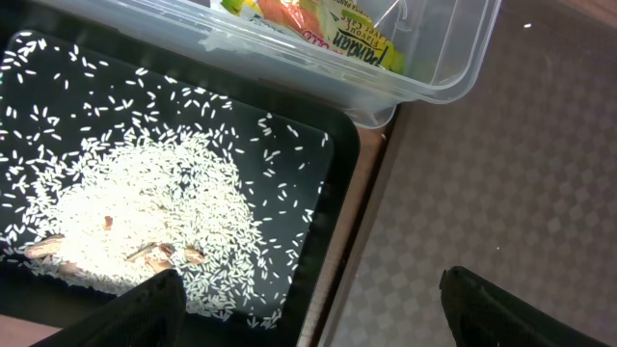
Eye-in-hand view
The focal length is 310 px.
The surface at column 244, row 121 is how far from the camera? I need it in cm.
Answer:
About 24.3 cm
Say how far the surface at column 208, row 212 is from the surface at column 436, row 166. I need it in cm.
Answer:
About 18.9 cm
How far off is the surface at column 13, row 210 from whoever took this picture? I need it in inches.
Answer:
About 8.7 in
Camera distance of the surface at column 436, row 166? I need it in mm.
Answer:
About 264 mm
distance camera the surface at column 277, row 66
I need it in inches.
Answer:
About 7.9 in
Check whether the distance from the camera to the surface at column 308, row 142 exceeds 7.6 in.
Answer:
Yes
